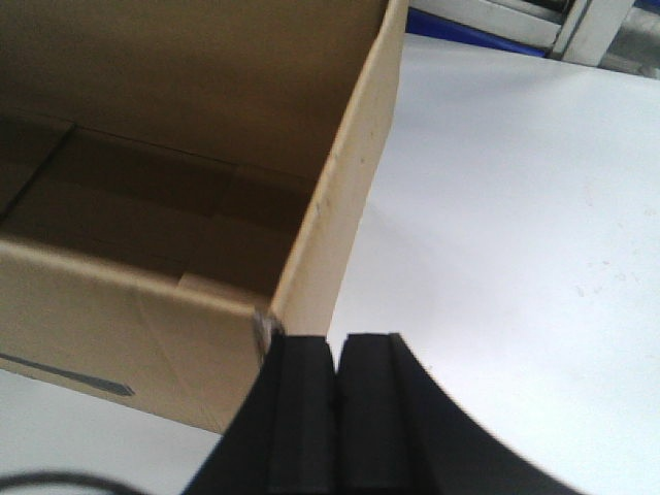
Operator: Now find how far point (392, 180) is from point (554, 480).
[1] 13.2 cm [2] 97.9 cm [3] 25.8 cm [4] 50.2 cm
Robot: 4
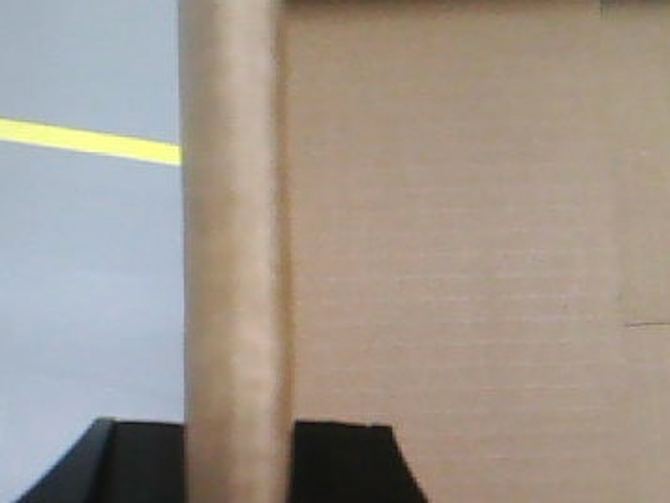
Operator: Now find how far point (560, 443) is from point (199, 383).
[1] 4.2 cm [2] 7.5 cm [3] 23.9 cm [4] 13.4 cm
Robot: 3
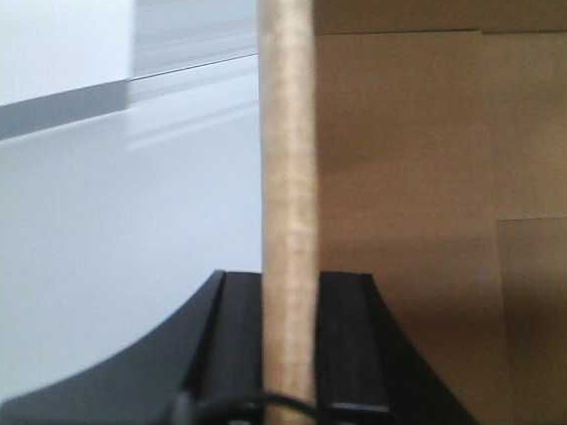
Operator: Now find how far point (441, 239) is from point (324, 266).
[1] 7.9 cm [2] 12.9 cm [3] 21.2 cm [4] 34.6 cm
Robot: 1
